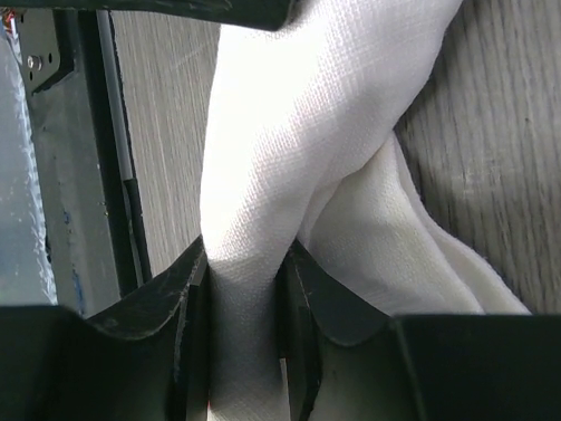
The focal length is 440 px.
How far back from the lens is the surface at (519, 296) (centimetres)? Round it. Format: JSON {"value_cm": 10}
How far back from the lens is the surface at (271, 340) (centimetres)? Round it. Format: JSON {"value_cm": 12}
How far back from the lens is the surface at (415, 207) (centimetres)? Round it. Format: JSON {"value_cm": 12}
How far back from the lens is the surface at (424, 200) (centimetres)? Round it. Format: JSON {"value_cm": 12}
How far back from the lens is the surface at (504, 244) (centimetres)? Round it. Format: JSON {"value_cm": 11}
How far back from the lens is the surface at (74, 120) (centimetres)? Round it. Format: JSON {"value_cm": 27}
